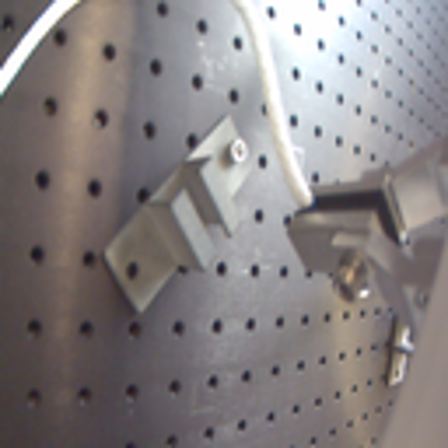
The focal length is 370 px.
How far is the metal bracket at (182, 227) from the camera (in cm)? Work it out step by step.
True span ≈ 8.9 cm
Endpoints: (126, 289), (247, 158)
Span in the image = sqrt((247 - 126)^2 + (289 - 158)^2) = 178 px
Depth = focal length * true span / span in the image = 370 * 8.9 / 178 = 18.5 cm
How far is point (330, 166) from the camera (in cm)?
26.3
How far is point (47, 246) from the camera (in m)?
0.15
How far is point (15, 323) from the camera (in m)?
0.14
